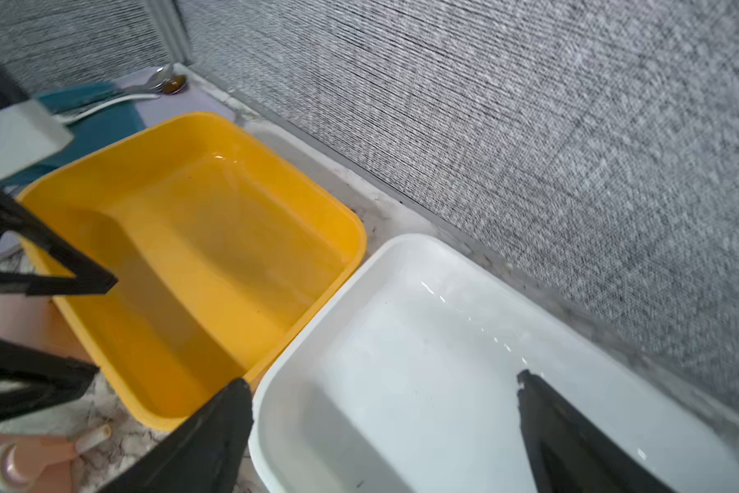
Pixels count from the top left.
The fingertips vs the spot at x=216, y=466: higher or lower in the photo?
In the photo, the fingertips appear higher than the spot at x=216, y=466.

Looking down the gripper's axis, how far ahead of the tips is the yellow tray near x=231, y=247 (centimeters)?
The yellow tray near x=231, y=247: 26.5 centimeters.

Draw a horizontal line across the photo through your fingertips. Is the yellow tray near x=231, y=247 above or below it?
The yellow tray near x=231, y=247 appears above the fingertips in the photo.

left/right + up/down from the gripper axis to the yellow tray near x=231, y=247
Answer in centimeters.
The in-plane displacement from the gripper axis to the yellow tray near x=231, y=247 amounts to 21.0 centimeters left and 8.8 centimeters down.

